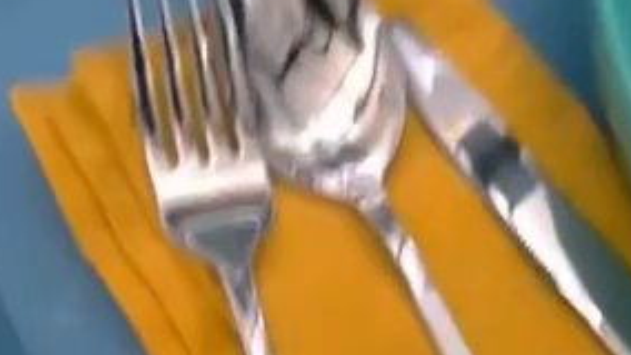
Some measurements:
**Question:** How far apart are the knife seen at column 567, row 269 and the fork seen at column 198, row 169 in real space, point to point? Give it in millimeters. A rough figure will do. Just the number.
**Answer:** 84

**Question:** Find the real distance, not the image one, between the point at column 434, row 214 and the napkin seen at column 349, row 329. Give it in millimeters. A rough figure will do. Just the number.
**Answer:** 34

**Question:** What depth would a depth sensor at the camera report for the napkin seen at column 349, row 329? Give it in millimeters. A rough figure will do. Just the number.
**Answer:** 151

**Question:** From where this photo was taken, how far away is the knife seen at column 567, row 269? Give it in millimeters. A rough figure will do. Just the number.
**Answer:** 164

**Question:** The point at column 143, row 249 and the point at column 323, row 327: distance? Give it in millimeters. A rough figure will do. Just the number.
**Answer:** 41

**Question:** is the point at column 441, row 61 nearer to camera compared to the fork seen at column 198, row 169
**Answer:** no

